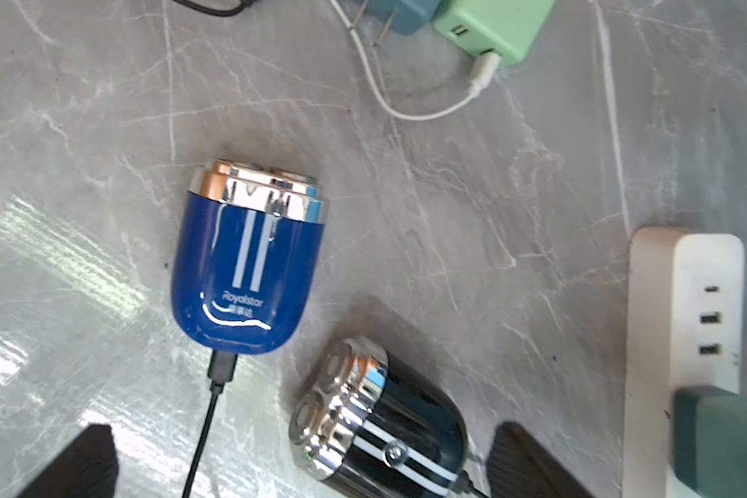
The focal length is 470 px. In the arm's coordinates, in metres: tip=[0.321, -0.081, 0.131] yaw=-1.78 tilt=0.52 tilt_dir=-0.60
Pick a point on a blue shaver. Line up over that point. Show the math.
Blue shaver: pixel (249, 244)
Where the gripper would land: (258, 324)
Offset right in the image ≈ -0.004 m
Offset up in the image ≈ 0.029 m
Image right, in the arm's axes = (cos(yaw), sin(yaw)) = (cos(-1.78), sin(-1.78)) = (-0.208, -0.978)
Image up, in the arm's axes = (-sin(yaw), cos(yaw)) = (0.978, -0.208)
Move = offset right × image right + offset up × image up = -0.004 × (-0.208, -0.978) + 0.029 × (0.978, -0.208) = (0.029, -0.002) m
Goal = tip + move = (0.321, -0.081) + (0.029, -0.002) = (0.350, -0.083) m
Distance to move = √(0.029² + (-0.002)²) = 0.029 m
Lined up already (within 0.02 m)? 0.029 ≥ 0.02, so no
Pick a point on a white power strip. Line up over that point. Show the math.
White power strip: pixel (686, 270)
Where the gripper would land: (258, 324)
Offset right in the image ≈ 0.200 m
Offset up in the image ≈ 0.013 m
Image right, in the arm's axes = (cos(yaw), sin(yaw)) = (cos(-1.78), sin(-1.78)) = (-0.208, -0.978)
Image up, in the arm's axes = (-sin(yaw), cos(yaw)) = (0.978, -0.208)
Move = offset right × image right + offset up × image up = 0.200 × (-0.208, -0.978) + 0.013 × (0.978, -0.208) = (-0.029, -0.198) m
Goal = tip + move = (0.321, -0.081) + (-0.029, -0.198) = (0.292, -0.279) m
Distance to move = √((-0.029)² + (-0.198)²) = 0.200 m
Lined up already (within 0.02 m)? 0.200 ≥ 0.02, so no
